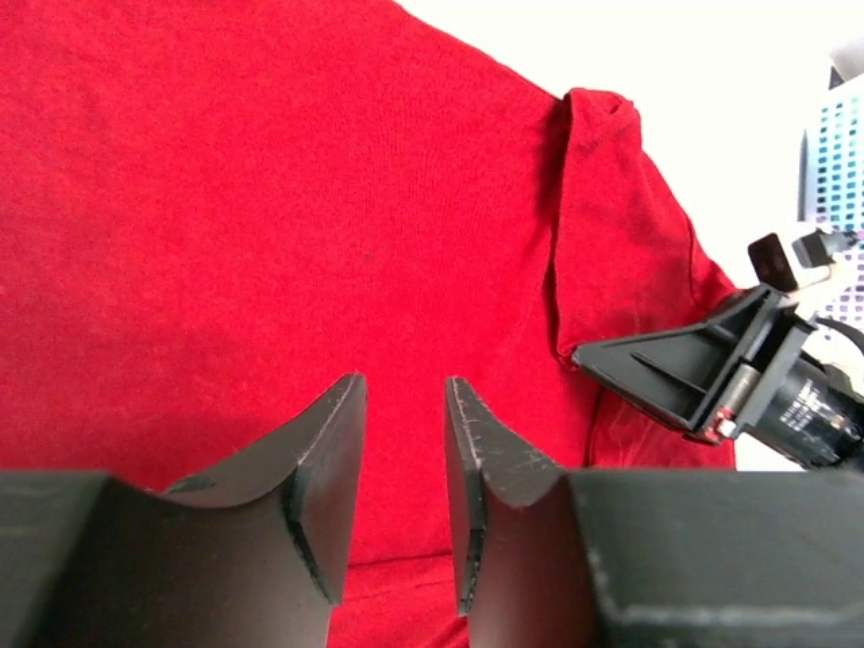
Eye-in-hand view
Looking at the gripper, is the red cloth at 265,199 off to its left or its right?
left
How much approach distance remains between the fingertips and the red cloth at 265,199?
10.6 centimetres
